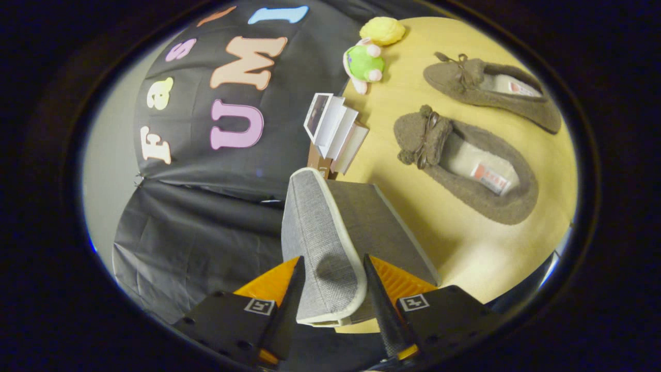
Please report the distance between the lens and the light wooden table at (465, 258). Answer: Roughly 15cm.
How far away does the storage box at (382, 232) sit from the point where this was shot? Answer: Roughly 22cm.
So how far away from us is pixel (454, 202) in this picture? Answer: Roughly 19cm.
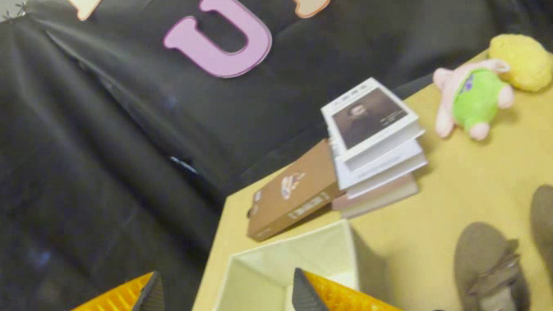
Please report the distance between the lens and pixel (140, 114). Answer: Roughly 86cm.
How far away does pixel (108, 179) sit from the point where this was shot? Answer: Roughly 67cm.
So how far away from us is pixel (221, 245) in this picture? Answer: Roughly 71cm.
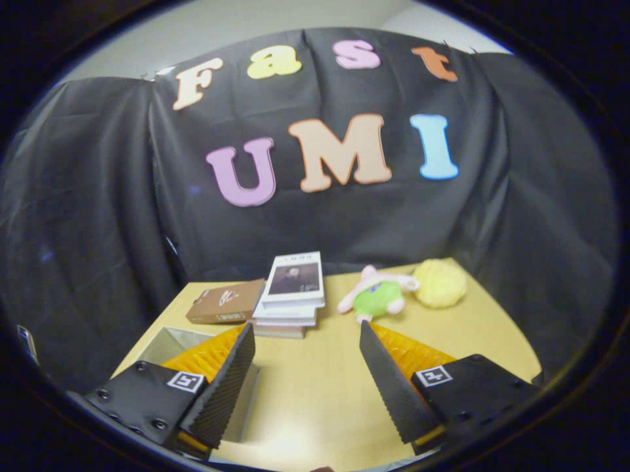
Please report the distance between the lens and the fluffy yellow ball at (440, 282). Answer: Roughly 50cm.
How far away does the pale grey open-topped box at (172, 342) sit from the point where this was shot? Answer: Roughly 36cm.
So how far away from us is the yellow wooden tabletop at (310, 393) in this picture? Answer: Roughly 33cm.
